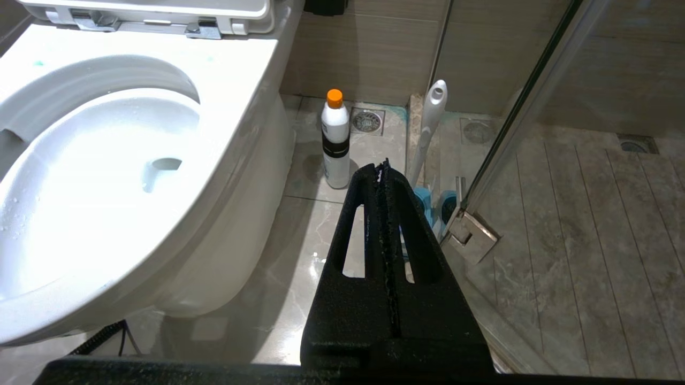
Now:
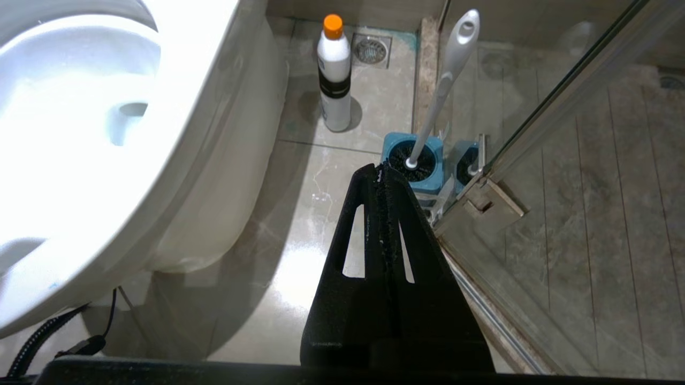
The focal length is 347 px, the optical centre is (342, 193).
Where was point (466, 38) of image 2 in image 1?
[438, 100]
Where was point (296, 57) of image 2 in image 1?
[302, 126]
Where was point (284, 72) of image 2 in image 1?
[292, 138]
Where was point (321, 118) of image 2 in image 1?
[323, 177]
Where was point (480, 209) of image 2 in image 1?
[463, 242]
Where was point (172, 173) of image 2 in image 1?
[204, 203]
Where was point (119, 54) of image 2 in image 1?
[160, 118]
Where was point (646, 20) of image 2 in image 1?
[545, 81]
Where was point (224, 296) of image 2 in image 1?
[229, 340]
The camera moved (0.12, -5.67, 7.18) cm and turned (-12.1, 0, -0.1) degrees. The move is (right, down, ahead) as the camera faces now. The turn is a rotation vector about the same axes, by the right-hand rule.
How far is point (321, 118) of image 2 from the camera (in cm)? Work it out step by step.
Match in image 1: (323, 177)
Lens distortion: small
With the camera's turn undone = (323, 177) rotated by (12.1, 0, 0.1) degrees = (322, 102)
Shift in y = 102 - 118 = -16 px
Pixels from centre = 102 - 193 = -91 px
Depth = (focal length * move down - pixels from centre * move ahead) / shift = (347 * (-5.67) - (-91) * 7.18) / (-16) = (-1967.49 - (-653.38)) / (-16) = -1314.11 / (-16) = 82.1 cm
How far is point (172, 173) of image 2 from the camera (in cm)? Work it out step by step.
Match in image 1: (204, 203)
Lens distortion: small
With the camera's turn undone = (204, 203) rotated by (12.1, 0, 0.1) degrees = (202, 129)
Shift in y = 129 - 173 = -44 px
Pixels from centre = 129 - 193 = -64 px
Depth = (focal length * move down - pixels from centre * move ahead) / shift = (347 * (-5.67) - (-64) * 7.18) / (-44) = (-1967.49 - (-459.52)) / (-44) = -1507.97 / (-44) = 34.3 cm
